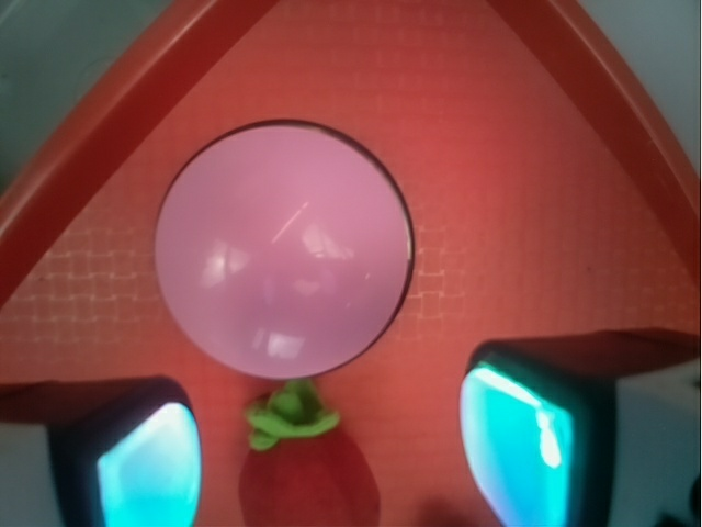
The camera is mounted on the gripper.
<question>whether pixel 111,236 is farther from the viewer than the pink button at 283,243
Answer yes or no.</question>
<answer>yes</answer>
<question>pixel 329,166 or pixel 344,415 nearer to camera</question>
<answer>pixel 329,166</answer>
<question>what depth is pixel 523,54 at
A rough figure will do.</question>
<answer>approximately 131 millimetres</answer>
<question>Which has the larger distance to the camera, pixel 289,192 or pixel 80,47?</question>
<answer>pixel 80,47</answer>
